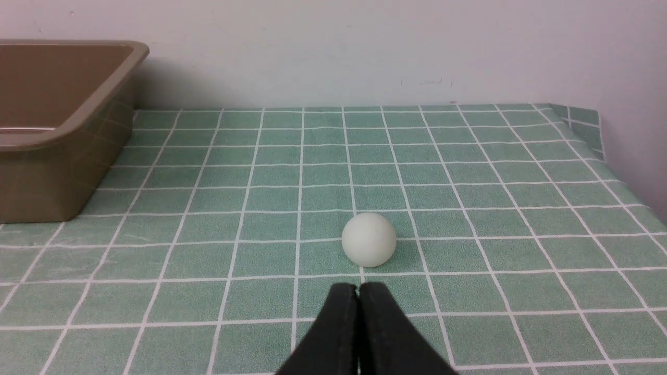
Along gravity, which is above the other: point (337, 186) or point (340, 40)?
point (340, 40)
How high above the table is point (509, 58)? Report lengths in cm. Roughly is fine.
6
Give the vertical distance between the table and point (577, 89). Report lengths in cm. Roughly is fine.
2
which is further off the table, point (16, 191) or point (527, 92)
point (16, 191)
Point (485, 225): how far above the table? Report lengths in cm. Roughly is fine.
0
